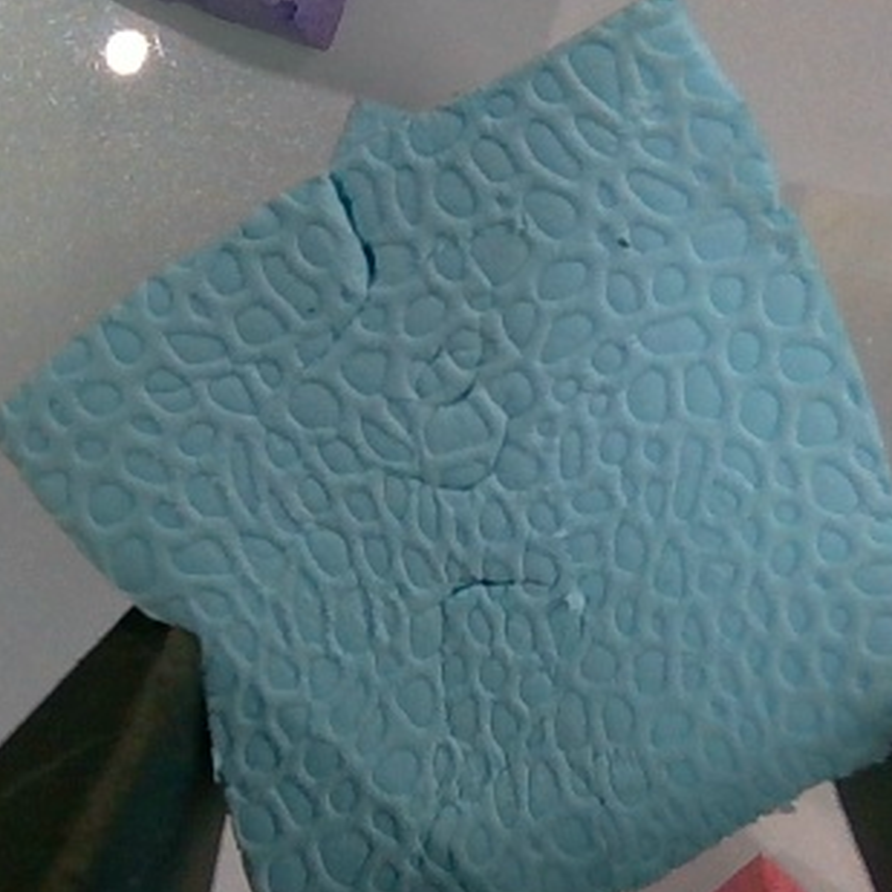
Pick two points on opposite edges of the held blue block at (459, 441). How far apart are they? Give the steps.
Physical span ≈ 5.5 cm
Edges: (319, 176), (680, 860)
Apparent span = √((680 − 319)² + (860 − 176)²) = 773 px
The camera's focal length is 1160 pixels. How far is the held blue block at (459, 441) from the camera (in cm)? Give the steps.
Distance = focal length × physical span / apparent span = 1160 × 5.5 / 773 = 8.3 cm
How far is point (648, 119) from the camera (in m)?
0.080
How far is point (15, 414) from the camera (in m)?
0.084
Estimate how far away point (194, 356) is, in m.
0.083
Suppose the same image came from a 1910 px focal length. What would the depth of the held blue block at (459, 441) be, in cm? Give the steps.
Distance = focal length × physical span / apparent span = 1910 × 5.5 / 773 = 13.6 cm
